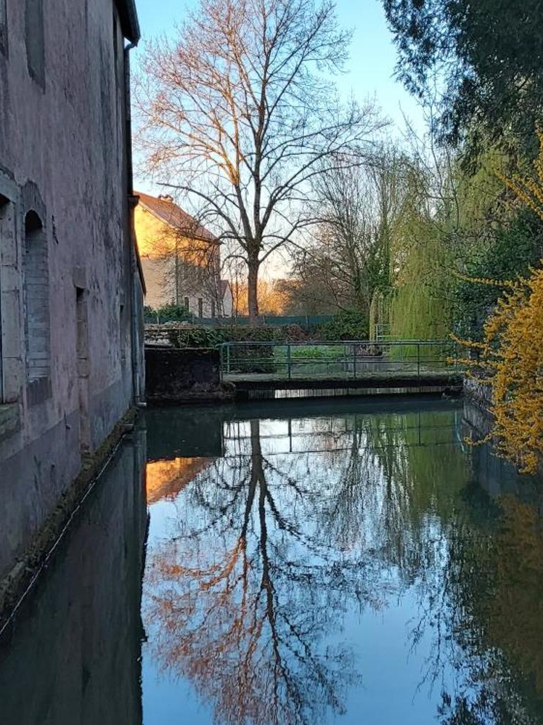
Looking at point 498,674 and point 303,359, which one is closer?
point 498,674

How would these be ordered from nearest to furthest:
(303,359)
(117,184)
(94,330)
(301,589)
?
1. (301,589)
2. (94,330)
3. (117,184)
4. (303,359)

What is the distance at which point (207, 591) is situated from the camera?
6.16 m

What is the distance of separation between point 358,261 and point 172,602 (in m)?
25.0

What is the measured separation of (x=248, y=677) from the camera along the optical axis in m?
4.65

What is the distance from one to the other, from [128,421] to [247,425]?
275 cm

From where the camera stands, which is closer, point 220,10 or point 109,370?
point 109,370

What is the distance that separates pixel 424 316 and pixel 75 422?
1652cm

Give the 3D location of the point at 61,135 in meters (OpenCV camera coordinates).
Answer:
(-2.01, -2.19, 8.81)

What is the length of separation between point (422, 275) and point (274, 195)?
5.90 metres

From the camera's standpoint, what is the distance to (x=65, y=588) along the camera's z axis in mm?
6013

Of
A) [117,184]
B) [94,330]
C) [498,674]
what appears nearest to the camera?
[498,674]

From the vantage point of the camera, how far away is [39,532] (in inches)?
260

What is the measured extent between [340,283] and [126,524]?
25.1 m

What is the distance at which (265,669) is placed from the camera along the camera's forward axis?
4.76 metres

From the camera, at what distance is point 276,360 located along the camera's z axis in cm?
2449

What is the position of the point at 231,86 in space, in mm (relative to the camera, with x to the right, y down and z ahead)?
(-1191, -8344, 27220)

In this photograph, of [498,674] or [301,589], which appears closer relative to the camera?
[498,674]

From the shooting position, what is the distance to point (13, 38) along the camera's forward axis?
6425 mm

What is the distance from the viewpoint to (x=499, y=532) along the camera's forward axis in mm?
7556

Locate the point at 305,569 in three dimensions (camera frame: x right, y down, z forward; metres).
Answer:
(0.26, 1.51, 6.66)

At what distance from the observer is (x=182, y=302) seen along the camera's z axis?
139 ft

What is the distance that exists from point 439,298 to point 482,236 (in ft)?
11.9
